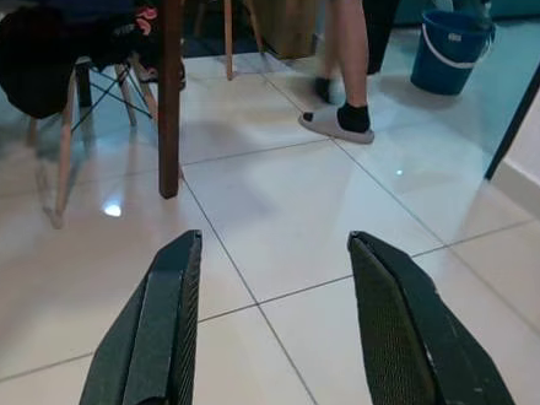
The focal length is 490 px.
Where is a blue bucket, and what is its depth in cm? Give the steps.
Pixel: (446, 53)
Opposite edges: (418, 46), (479, 59)
Apparent span = √((479 - 418)² + (59 - 46)²) = 62 px
Actual span ≈ 22.0 cm
Distance = focal length × actual span / apparent span = 490 × 22.0 / 62 = 173.9 cm
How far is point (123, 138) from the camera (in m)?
1.46
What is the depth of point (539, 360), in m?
0.94
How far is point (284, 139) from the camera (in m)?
1.53
